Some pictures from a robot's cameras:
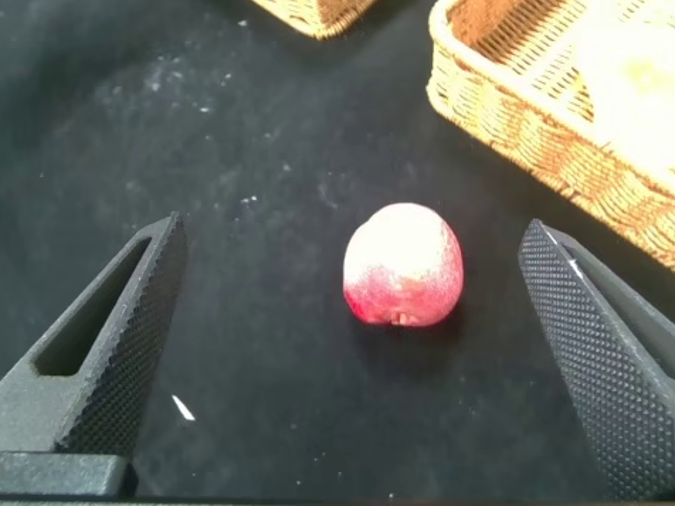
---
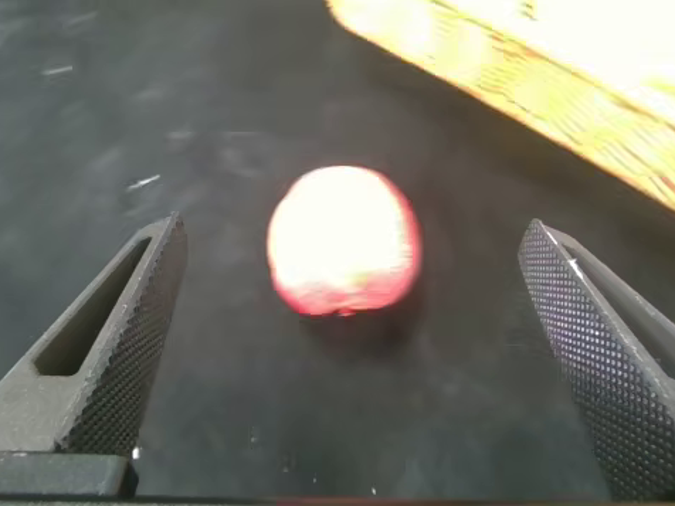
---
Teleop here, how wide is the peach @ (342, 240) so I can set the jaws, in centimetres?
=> 7.1 centimeters.
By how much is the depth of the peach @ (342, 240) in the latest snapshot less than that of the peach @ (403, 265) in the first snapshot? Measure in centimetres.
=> 4.8 centimeters.
